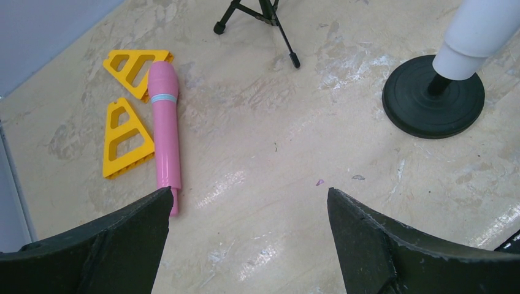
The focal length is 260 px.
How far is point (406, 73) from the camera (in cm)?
33.1
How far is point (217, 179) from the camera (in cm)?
36.6
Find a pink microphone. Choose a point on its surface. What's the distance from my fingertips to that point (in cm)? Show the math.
Where the fingertips would meet: at (249, 192), depth ~ 14.8 cm
Pink microphone: at (163, 79), depth ~ 39.3 cm
Forward = object depth - fingertip depth = 39.3 - 14.8 = 24.5 cm
Right of the fingertips ~ -14.3 cm
Down from the fingertips ~ -12.8 cm
Distance = sqrt(forward**2 + right**2 + down**2) = sqrt(24.5**2 + (-14.3)**2 + (-12.8)**2) = 31.1 cm
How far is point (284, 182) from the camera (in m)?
0.342
